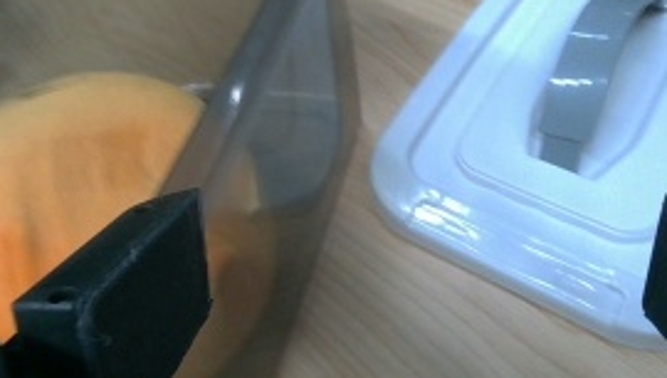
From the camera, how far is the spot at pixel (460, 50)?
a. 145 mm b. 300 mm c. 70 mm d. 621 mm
b.
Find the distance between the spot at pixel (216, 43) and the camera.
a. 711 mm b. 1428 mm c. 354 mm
c.
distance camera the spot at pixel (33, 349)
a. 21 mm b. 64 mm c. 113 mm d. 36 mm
b.
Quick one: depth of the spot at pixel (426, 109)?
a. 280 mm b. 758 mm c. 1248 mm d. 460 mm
a.
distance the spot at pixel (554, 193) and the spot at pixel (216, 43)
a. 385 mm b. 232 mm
b.
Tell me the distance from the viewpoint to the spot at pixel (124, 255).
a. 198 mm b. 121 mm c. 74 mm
c.
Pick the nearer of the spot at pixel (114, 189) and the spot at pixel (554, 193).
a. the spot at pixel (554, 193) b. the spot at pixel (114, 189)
b.
